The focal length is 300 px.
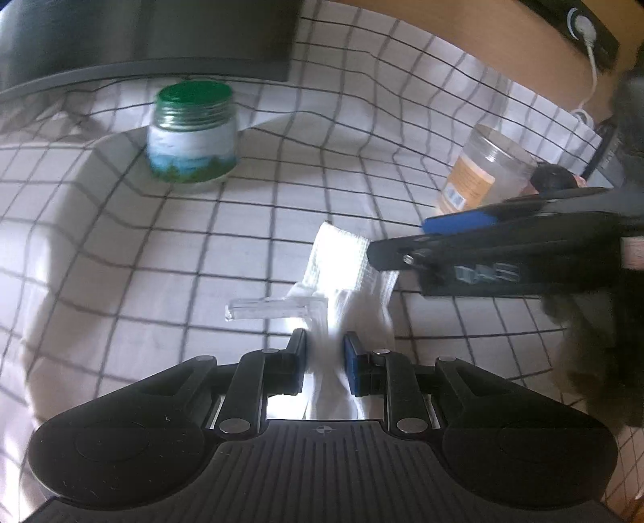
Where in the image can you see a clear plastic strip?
[265, 309]

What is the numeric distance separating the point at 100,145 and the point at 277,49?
0.548 feet

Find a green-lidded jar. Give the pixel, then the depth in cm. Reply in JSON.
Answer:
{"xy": [193, 136], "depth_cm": 19.3}

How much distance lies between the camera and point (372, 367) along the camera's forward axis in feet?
0.338

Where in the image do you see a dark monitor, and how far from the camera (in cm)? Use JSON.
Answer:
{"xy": [160, 36], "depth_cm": 17.4}

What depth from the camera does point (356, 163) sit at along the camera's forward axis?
323mm

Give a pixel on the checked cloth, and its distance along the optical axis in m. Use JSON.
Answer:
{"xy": [160, 257], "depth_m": 0.186}

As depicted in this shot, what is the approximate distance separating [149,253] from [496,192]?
28.6 centimetres

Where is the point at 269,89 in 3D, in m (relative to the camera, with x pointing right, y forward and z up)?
(-0.062, 0.299, 0.205)

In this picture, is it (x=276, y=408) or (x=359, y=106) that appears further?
(x=359, y=106)

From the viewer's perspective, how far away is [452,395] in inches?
2.86

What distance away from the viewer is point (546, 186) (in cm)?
26.9

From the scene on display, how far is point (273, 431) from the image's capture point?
0.059 m

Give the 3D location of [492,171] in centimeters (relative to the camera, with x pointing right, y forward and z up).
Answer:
(14.7, 22.4, 8.3)

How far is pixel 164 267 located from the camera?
182 millimetres

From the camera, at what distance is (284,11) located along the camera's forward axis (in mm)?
177

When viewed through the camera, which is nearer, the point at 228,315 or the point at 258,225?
the point at 228,315

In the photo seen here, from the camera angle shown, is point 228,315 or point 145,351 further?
point 228,315

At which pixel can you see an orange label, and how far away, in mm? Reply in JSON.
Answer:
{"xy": [483, 172], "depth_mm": 229}

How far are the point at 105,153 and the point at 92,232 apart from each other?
7.0 centimetres

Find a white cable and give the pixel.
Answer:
[592,60]

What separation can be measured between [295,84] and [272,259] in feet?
0.724

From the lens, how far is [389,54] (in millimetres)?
303
